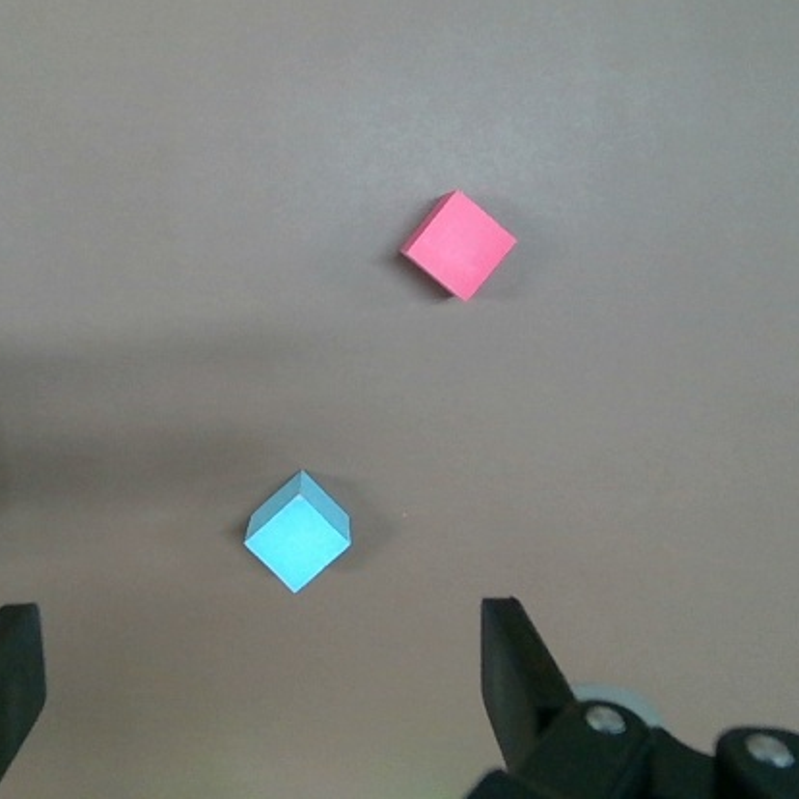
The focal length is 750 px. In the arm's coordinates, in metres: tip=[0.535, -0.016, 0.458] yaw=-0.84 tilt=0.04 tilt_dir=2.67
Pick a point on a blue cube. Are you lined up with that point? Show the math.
Blue cube: pixel (298, 533)
Spot straight below the gripper: (317, 337)
Gap right in the picture ~ -0.016 m
Gap up in the picture ~ -0.148 m
Picture right, in the arm's axes = (cos(yaw), sin(yaw)) = (cos(-0.84), sin(-0.84)) = (0.667, -0.745)
Picture up, in the arm's axes = (-sin(yaw), cos(yaw)) = (0.745, 0.667)
Move = gap right * picture right + gap up * picture up = -0.016 * (0.667, -0.745) + (-0.148) * (0.745, 0.667) = (-0.121, -0.087) m
Target = tip + move = (0.535, -0.016) + (-0.121, -0.087) = (0.414, -0.103) m
Length of the move = sqrt((-0.121)**2 + (-0.087)**2) = 0.149 m
Lined up (within 0.02 m)? 0.149 >= 0.02, so no
